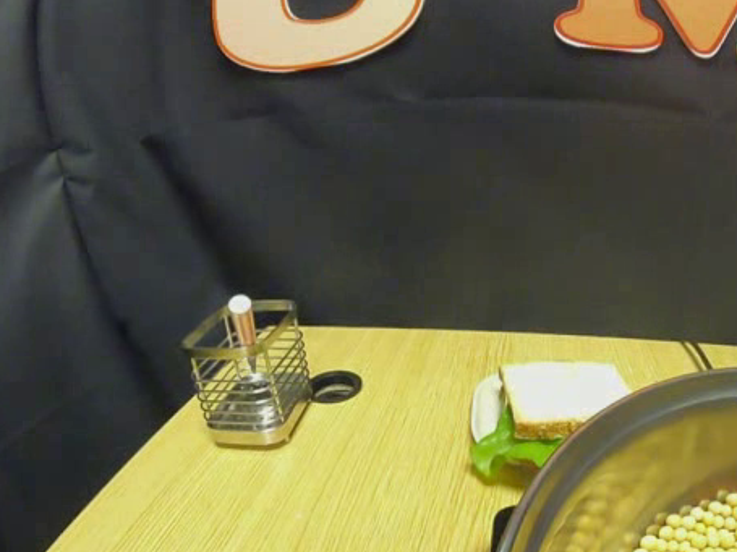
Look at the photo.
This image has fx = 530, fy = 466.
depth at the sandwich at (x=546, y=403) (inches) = 14.6
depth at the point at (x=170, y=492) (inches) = 14.0
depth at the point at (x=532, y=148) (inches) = 22.1
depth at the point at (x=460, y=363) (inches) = 21.5
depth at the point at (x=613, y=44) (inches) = 19.2
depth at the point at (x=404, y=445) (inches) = 15.7
